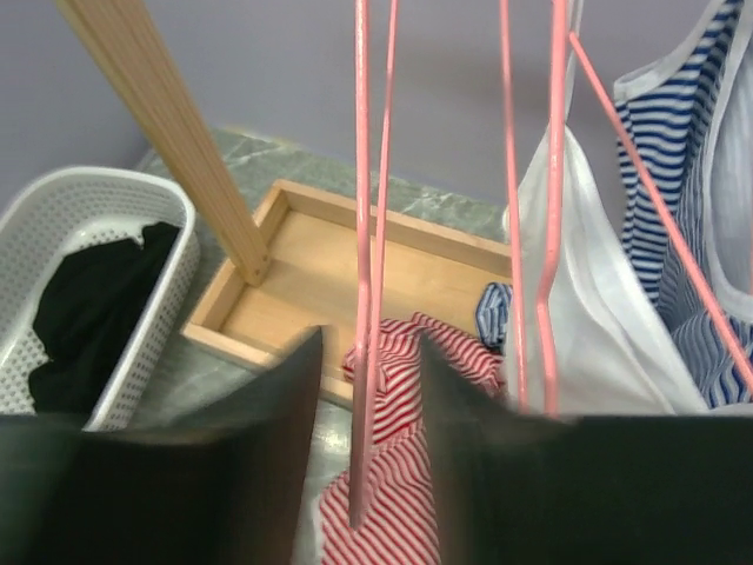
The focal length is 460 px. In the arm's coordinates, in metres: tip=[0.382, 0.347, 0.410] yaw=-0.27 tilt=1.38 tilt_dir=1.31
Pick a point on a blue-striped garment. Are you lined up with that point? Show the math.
Blue-striped garment: at (667, 120)
Where the gripper would land if lowered straight down: (403, 473)
Error right in the picture ≈ 0.204 m
Error up in the picture ≈ 0.211 m
Picture right, in the arm's axes = (cos(yaw), sin(yaw)) = (cos(-0.27), sin(-0.27)) = (0.964, -0.267)
Picture up, in the arm's axes = (-sin(yaw), cos(yaw)) = (0.267, 0.964)
Move = error right × picture right + error up × picture up = 0.204 × (0.964, -0.267) + 0.211 × (0.267, 0.964) = (0.253, 0.149) m
Target = tip + move = (0.382, 0.347) + (0.253, 0.149) = (0.635, 0.496) m
Length of the move = √(0.253² + 0.149²) = 0.294 m
Lined up (within 0.02 m)? 0.294 ≥ 0.02, so no
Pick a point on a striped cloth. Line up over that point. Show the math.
Striped cloth: at (395, 534)
Where the gripper would land if lowered straight down: (403, 473)
Error right in the picture ≈ -0.008 m
Error up in the picture ≈ -0.057 m
Picture right, in the arm's axes = (cos(yaw), sin(yaw)) = (cos(-0.27), sin(-0.27)) = (0.964, -0.267)
Picture up, in the arm's axes = (-sin(yaw), cos(yaw)) = (0.267, 0.964)
Move = error right × picture right + error up × picture up = -0.008 × (0.964, -0.267) + (-0.057) × (0.267, 0.964) = (-0.023, -0.053) m
Target = tip + move = (0.382, 0.347) + (-0.023, -0.053) = (0.359, 0.294) m
Length of the move = √((-0.023)² + (-0.053)²) = 0.058 m
Lined up before the move (within 0.02 m)? 0.058 ≥ 0.02, so no
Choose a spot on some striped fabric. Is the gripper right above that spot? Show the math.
Striped fabric: at (492, 311)
Where the gripper would land if lowered straight down: (403, 473)
Error right in the picture ≈ 0.108 m
Error up in the picture ≈ 0.179 m
Picture right, in the arm's axes = (cos(yaw), sin(yaw)) = (cos(-0.27), sin(-0.27)) = (0.964, -0.267)
Picture up, in the arm's axes = (-sin(yaw), cos(yaw)) = (0.267, 0.964)
Move = error right × picture right + error up × picture up = 0.108 × (0.964, -0.267) + 0.179 × (0.267, 0.964) = (0.152, 0.144) m
Target = tip + move = (0.382, 0.347) + (0.152, 0.144) = (0.534, 0.491) m
Length of the move = √(0.152² + 0.144²) = 0.209 m
Lined up (within 0.02 m)? 0.209 ≥ 0.02, so no
